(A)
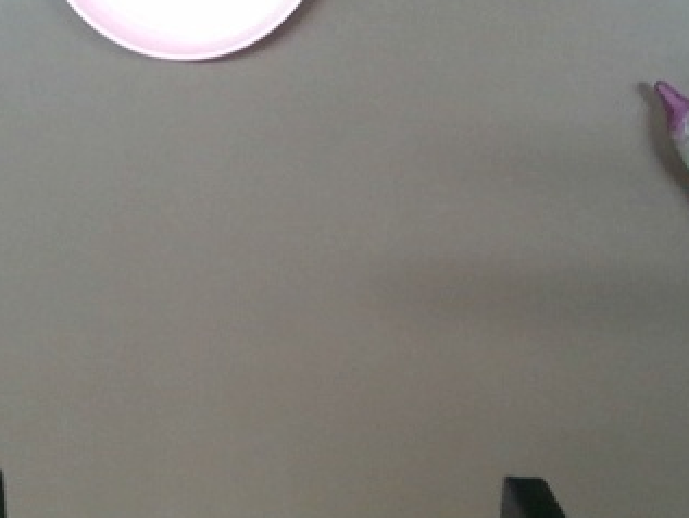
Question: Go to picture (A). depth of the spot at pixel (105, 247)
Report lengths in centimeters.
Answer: 61.9

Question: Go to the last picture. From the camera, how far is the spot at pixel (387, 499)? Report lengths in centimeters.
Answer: 67.4

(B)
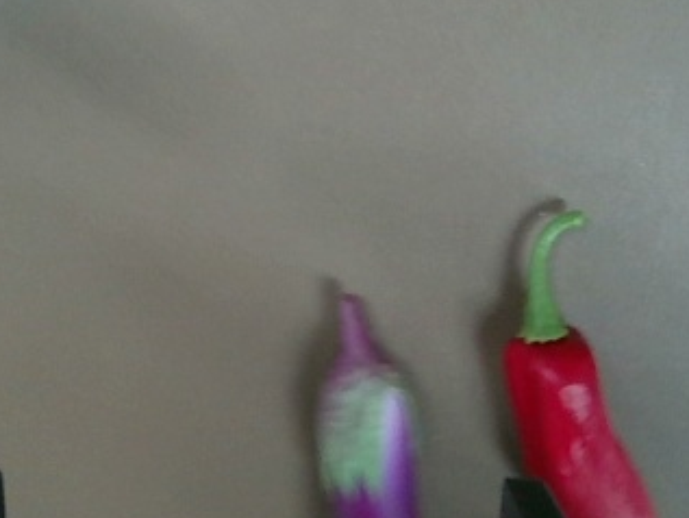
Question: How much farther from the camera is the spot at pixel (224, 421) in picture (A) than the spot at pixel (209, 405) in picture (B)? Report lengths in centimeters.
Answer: 29.4

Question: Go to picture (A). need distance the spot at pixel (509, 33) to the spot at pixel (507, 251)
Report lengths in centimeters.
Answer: 15.6

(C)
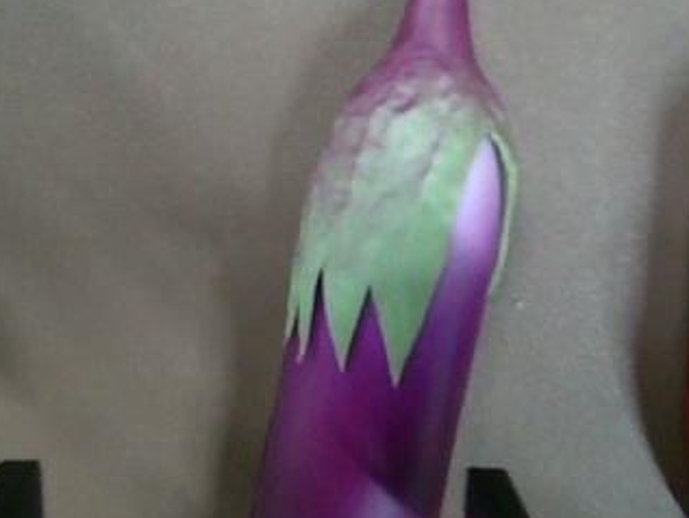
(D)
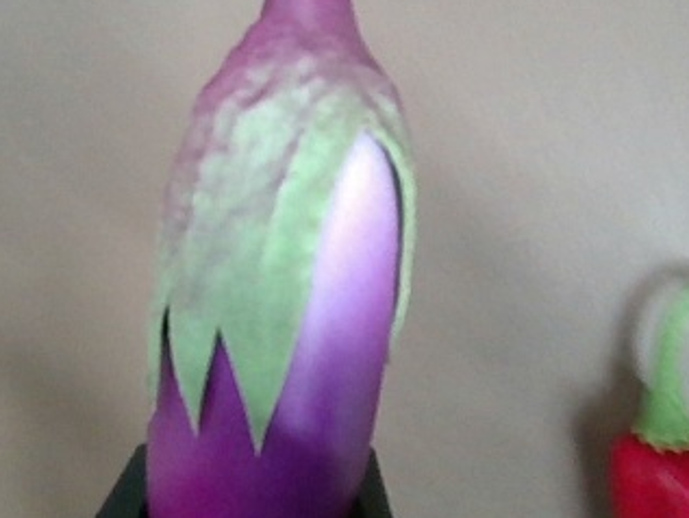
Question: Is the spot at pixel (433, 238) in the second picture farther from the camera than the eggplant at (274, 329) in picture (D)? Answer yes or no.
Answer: yes

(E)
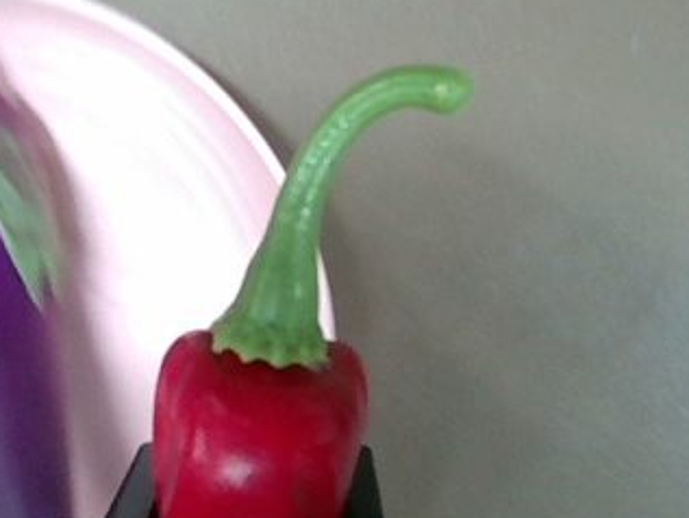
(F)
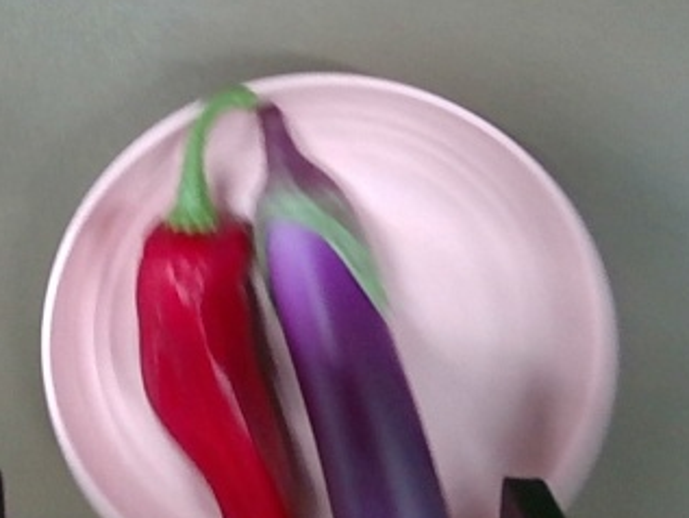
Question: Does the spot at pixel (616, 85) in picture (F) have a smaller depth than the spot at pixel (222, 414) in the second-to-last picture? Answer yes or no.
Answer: no

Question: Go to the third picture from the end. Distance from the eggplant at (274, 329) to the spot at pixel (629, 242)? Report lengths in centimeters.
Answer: 19.2

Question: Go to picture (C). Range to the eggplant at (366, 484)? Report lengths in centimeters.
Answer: 14.7

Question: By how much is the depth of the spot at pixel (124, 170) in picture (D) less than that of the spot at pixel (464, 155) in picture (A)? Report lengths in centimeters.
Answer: 35.1

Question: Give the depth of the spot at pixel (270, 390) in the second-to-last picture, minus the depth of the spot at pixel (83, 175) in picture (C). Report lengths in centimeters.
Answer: -4.2

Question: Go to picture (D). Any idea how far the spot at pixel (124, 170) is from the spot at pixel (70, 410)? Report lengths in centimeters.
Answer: 8.2

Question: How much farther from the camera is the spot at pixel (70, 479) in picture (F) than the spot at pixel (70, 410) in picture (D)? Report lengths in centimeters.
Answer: 5.8

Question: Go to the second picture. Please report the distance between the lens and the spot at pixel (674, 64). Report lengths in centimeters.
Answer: 32.0

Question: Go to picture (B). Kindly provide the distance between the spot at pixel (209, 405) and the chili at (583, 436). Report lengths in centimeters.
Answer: 15.2

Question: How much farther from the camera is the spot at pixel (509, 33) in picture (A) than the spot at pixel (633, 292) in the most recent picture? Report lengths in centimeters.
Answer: 26.1

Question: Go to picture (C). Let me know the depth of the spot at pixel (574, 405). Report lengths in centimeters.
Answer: 18.6

